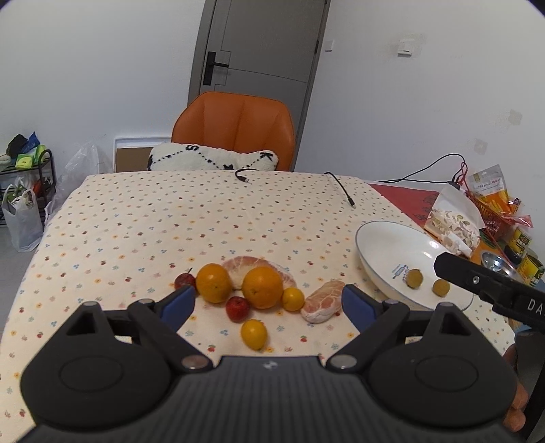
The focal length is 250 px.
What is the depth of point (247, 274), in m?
0.251
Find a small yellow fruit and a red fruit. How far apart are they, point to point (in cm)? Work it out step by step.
Small yellow fruit: pixel (252, 331), depth ≈ 20.8 cm
Red fruit: pixel (237, 306), depth ≈ 22.9 cm
Offset in the image plane ≈ 2.2 cm
Depth offset = 22.9 − 20.8 = 2.1 cm
Straight-line distance = √(offset in the image plane² + depth offset²) = √(2.2² + 2.1²) = 3.0 cm
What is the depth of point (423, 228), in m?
0.518
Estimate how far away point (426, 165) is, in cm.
94.4
